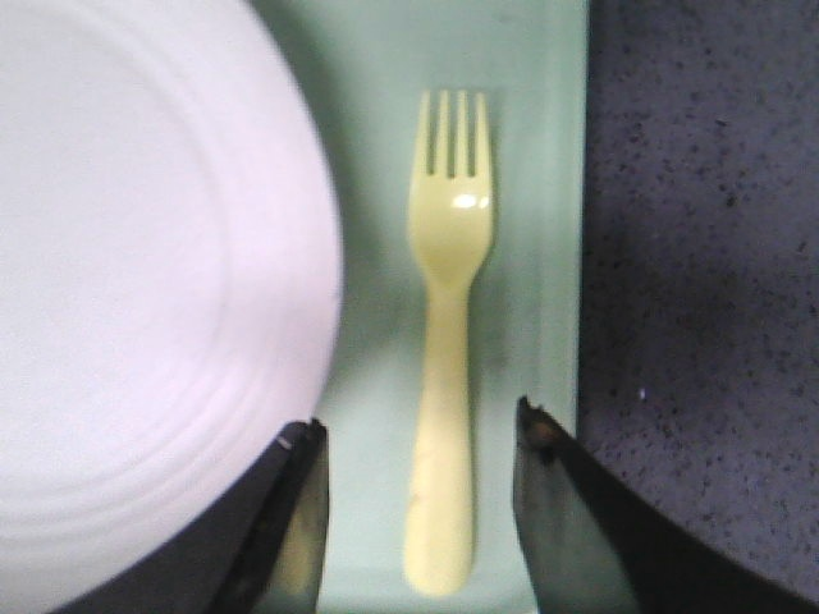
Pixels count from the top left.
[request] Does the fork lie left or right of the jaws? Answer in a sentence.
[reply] Pretty sure it's right.
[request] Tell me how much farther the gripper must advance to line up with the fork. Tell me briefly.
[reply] 3.6 in.
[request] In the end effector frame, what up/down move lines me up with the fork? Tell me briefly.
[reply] Approximately 1.3 in up.
